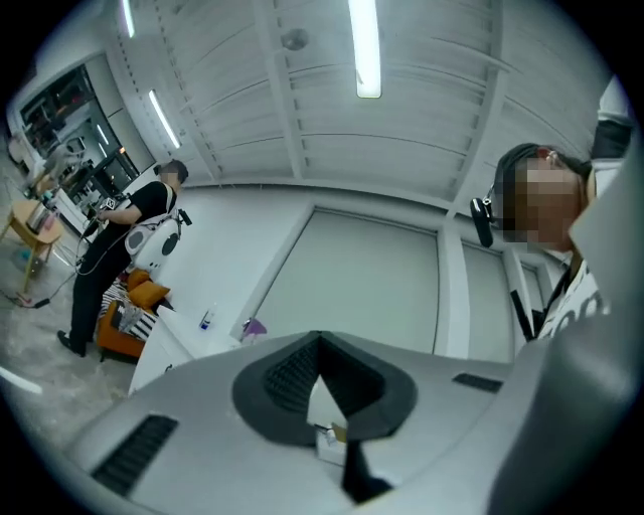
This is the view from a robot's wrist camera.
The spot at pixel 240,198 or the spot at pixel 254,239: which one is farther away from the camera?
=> Between the spot at pixel 240,198 and the spot at pixel 254,239, the one lying at greater depth is the spot at pixel 240,198.
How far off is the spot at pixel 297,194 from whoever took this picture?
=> From where the picture was taken, the spot at pixel 297,194 is about 205 cm away.
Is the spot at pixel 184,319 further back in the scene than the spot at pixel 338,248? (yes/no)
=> no
